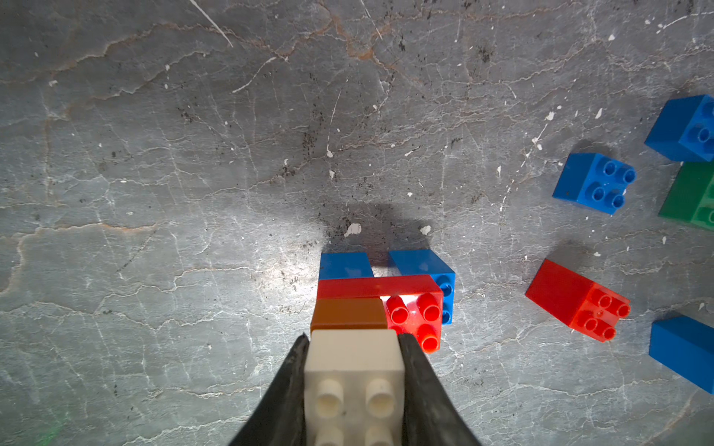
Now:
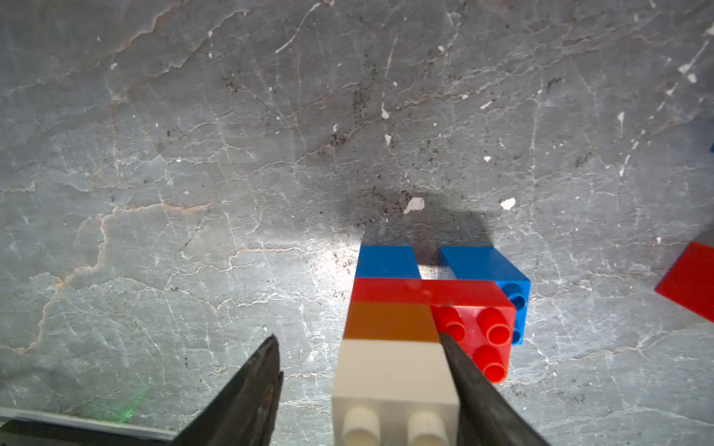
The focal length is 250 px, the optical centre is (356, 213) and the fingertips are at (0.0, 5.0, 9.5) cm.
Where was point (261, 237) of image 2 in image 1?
[210, 257]
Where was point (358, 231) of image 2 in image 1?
[304, 252]
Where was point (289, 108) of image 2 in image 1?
[244, 141]
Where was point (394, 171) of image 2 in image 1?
[336, 200]
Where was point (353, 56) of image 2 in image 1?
[304, 104]
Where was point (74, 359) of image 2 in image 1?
out of view
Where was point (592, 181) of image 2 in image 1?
[483, 214]
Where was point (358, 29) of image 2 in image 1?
[308, 83]
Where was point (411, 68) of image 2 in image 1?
[351, 119]
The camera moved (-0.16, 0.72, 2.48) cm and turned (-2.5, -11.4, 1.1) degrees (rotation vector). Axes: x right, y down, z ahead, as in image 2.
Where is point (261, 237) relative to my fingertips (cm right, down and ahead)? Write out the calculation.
In image 1: (210, 257)
Lens distortion: small
Without the rotation = (210, 257) rotated by (2.5, 11.4, -1.1) degrees = (272, 245)
Parallax in x = 272 - 261 = 11 px
Pixels from centre = 272 - 356 = -84 px
Depth = (focal length × move right - pixels from centre × move ahead) / parallax = (250 × (-0.16) - (-84) × 2.48) / 11 = (-40 - (-208.32)) / 11 = 168.32 / 11 = 15.3 cm
Right of the camera = (x - centre x) × depth / focal length = (261 - 356) × 15.3 / 250 = -5.8 cm
Down from the camera = (y - centre y) × depth / focal length = (237 - 213) × 15.3 / 250 = 1.5 cm
Offset = (right, down, depth) - fingertips = (-5.8, 1.5, 15.3) - (0.0, 5.0, 9.5) = (-5.8, -3.5, 5.8) cm
Between the fingers? no
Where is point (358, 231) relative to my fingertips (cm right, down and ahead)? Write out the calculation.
In image 1: (304, 252)
Lens distortion: small, but non-square pixels can throw off triangulation
Depth by eye ≈ 15.2 cm
Right of the camera = (x - centre x) × depth / focal length = (358 - 356) × 15.2 / 250 = 0.1 cm
Down from the camera = (y - centre y) × depth / focal length = (231 - 213) × 15.2 / 250 = 1.1 cm
Offset = (right, down, depth) - fingertips = (0.1, 1.1, 15.2) - (0.0, 5.0, 9.5) = (0.1, -3.9, 5.7) cm
Between the fingers? no
